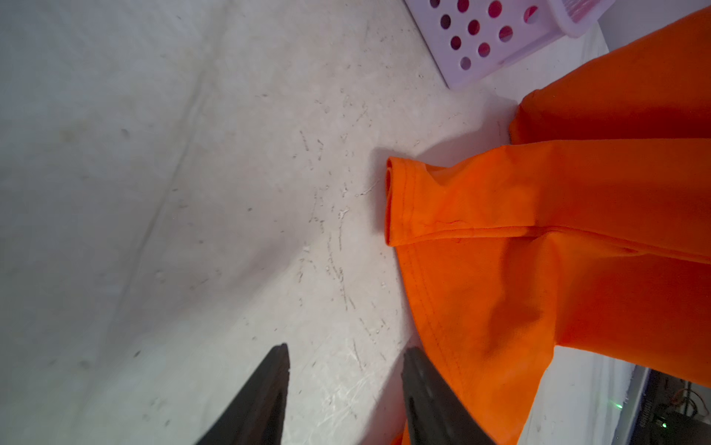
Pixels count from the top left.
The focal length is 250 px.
**What is the depth value of the surface at 585,401?**
10 inches

**Check which of the surface at 252,390 and the surface at 114,255 is farther from the camera.**
The surface at 114,255

**Where along the depth axis is the surface at 296,109, counting from the camera?**
6 inches

**Would the surface at 441,195 be farther from the viewpoint than the surface at 251,411?**
Yes

